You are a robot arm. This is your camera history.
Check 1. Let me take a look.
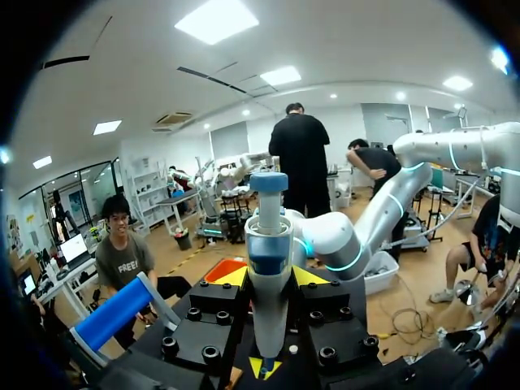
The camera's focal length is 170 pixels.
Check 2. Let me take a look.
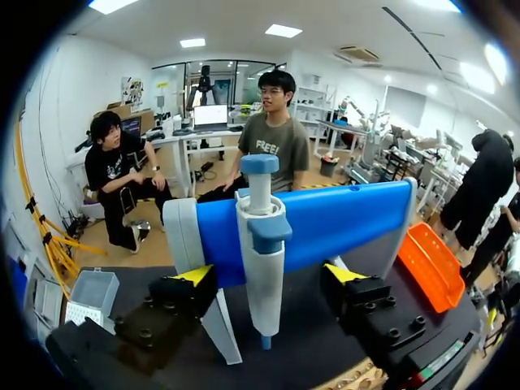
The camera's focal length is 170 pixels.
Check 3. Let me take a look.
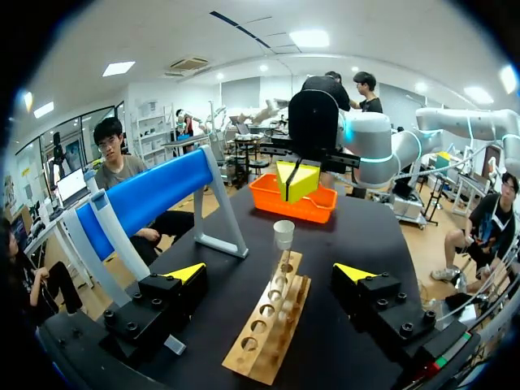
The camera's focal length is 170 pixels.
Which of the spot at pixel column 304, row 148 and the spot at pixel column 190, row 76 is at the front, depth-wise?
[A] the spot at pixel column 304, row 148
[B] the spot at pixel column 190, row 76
[A]
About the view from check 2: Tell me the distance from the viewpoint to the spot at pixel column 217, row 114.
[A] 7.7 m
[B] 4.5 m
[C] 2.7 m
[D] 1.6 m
[D]
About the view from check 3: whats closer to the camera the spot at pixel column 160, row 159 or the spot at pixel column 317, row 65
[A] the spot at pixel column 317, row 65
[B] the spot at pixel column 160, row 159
[A]
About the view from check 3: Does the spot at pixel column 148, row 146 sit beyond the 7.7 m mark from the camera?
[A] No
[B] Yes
[A]
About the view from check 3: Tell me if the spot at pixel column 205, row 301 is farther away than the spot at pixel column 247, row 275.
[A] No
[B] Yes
[A]
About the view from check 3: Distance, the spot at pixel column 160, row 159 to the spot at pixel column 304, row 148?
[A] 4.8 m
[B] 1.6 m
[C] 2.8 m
[A]
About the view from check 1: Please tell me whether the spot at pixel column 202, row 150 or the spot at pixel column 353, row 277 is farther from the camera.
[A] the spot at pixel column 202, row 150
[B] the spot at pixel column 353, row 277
[A]
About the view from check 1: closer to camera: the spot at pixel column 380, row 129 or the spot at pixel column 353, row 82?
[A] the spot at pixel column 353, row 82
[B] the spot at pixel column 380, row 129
[A]
